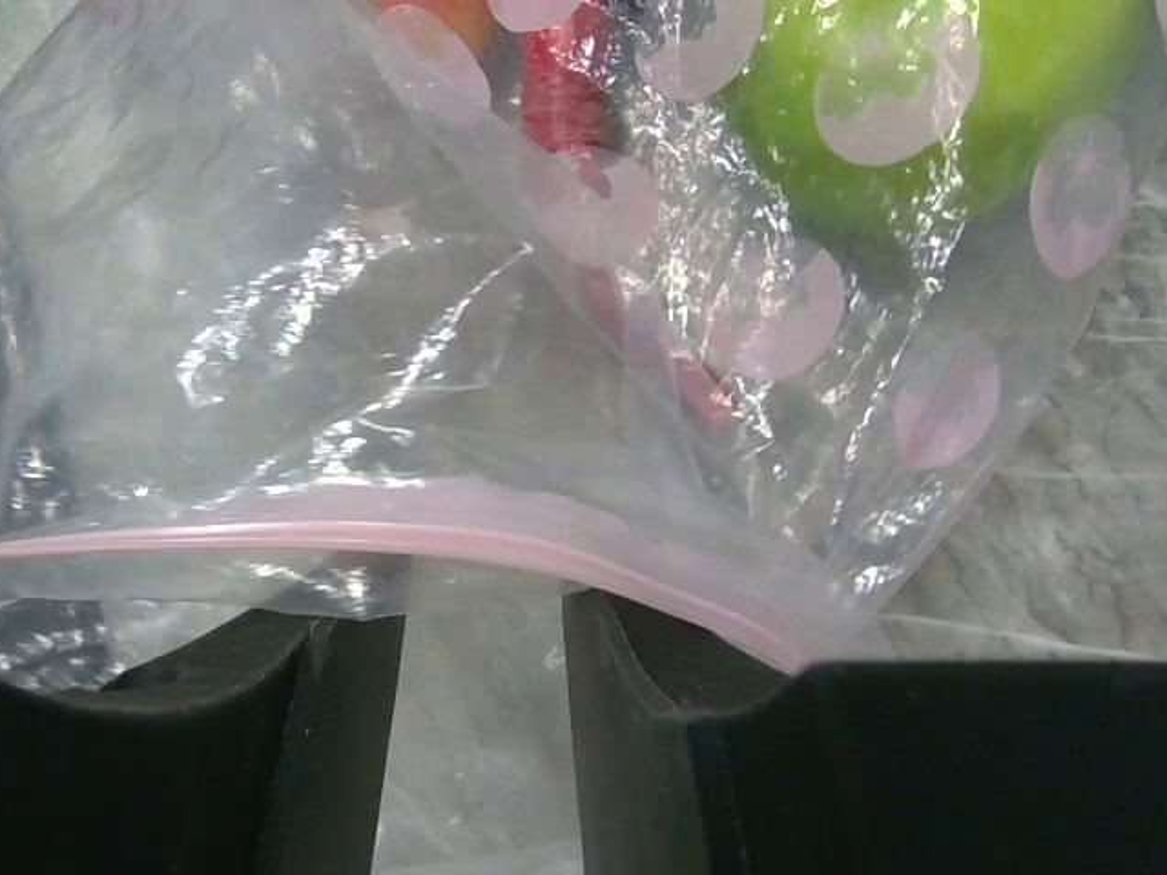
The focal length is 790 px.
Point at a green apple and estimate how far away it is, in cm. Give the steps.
Pixel: (903, 99)
Edges: (732, 115), (1080, 115)
Size in pixels = 1080 − 732 = 348 px
Actual size ≈ 5.9 cm
Depth = focal length × actual size / size in pixels = 790 × 5.9 / 348 = 13.4 cm
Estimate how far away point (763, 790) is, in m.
0.040
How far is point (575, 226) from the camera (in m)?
0.161
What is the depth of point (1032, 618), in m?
0.189
